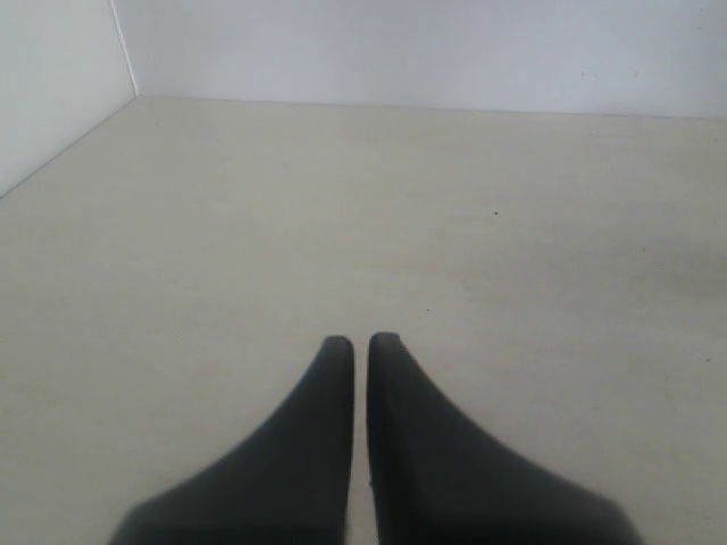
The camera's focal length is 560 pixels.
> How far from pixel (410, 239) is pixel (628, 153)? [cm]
Estimated: 27.6 cm.
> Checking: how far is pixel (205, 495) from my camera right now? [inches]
Depth: 2.3 in.
